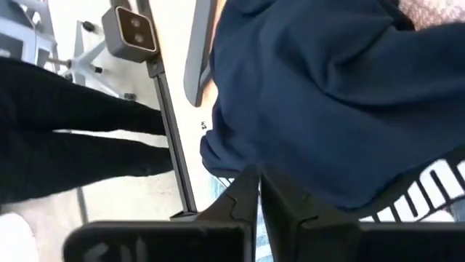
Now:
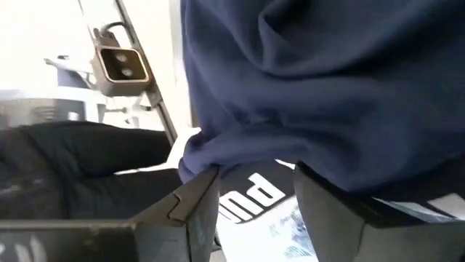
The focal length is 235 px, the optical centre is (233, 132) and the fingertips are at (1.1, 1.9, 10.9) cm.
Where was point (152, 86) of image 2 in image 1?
[156, 58]
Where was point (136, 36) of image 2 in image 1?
[148, 3]
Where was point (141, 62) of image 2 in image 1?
[151, 32]
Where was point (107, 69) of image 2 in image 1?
[123, 30]
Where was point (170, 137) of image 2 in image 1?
[163, 112]
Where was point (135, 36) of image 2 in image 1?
[146, 3]
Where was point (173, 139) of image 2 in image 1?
[167, 115]
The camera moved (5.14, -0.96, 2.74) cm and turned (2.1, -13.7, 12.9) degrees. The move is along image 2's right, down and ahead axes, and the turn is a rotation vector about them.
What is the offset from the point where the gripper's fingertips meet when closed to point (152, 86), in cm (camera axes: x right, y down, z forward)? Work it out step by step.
In image 1: (156, 58)
Lens distortion: small
With the camera's turn undone = (156, 58) rotated by (-2.1, 13.7, -12.9) degrees = (202, 83)
Disparity in x = 202 − 152 = 50 px
Pixels from centre = 202 − 233 = -31 px
Depth = (focal length × move right − pixels from centre × move ahead) / disparity = (235 × 5.14 − (-31) × 2.74) / 50 = (1207.9 − (-84.94)) / 50 = 1292.84 / 50 = 25.9 cm
Right of the camera = (x − centre x) × depth / focal length = (152 − 233) × 25.9 / 235 = -8.9 cm
Down from the camera = (y − centre y) × depth / focal length = (86 − 132) × 25.9 / 235 = -5.1 cm
Offset = (right, down, depth) − fingertips = (-8.9, -5.1, 25.9) − (1.1, 1.9, 10.9) = (-10.0, -7.0, 15.0) cm
Between the fingers? no
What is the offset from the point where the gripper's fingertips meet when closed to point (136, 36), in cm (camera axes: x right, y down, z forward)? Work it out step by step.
In image 1: (148, 3)
Lens distortion: small
With the camera's turn undone = (148, 3) rotated by (-2.1, 13.7, -12.9) degrees = (185, 36)
Disparity in x = 185 − 136 = 49 px
Pixels from centre = 185 − 233 = -48 px
Depth = (focal length × move right − pixels from centre × move ahead) / disparity = (235 × 5.14 − (-48) × 2.74) / 49 = (1207.9 − (-131.52)) / 49 = 1339.42 / 49 = 27.3 cm
Right of the camera ≈ -11.3 cm
Down from the camera ≈ -11.3 cm
Offset = (right, down, depth) − fingertips = (-11.3, -11.3, 27.3) − (1.1, 1.9, 10.9) = (-12.4, -13.2, 16.4) cm
Between the fingers? no
